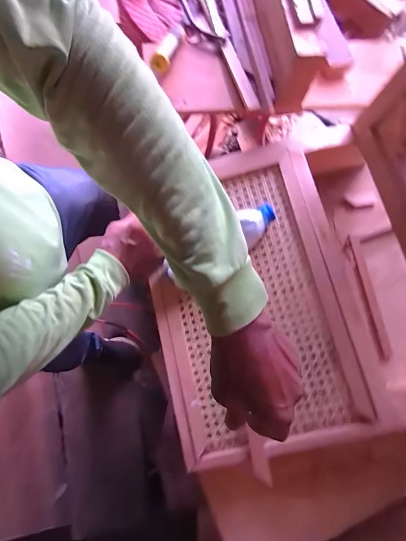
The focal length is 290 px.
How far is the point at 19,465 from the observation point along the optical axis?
124.9cm

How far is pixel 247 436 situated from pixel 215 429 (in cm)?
4.8

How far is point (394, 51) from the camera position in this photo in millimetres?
559

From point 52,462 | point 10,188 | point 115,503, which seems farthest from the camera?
point 52,462

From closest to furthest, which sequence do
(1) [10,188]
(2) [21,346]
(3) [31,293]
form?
(2) [21,346] < (3) [31,293] < (1) [10,188]

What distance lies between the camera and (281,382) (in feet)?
0.828

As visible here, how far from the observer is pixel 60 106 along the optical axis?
0.199 metres

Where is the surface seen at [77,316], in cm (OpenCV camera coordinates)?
(-16.6, 6.1, 38.6)

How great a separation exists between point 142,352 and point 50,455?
597 mm

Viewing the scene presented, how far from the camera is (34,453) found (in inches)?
50.57

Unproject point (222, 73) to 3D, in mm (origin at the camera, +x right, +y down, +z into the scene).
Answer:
(36, -355, 525)

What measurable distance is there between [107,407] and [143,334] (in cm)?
52.6

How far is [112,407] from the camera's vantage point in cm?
146.2

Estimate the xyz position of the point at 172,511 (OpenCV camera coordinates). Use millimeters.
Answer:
(-113, 881, 1064)

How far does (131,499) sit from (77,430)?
1.375ft

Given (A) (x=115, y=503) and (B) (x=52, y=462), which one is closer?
(A) (x=115, y=503)

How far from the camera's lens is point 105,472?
121.1 cm

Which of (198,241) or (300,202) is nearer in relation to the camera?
(198,241)

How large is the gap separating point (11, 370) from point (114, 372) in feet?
3.478

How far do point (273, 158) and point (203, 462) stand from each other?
1.644 ft

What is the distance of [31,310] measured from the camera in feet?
1.170

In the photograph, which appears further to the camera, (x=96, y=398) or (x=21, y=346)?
(x=96, y=398)

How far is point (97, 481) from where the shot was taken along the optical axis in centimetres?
118.1
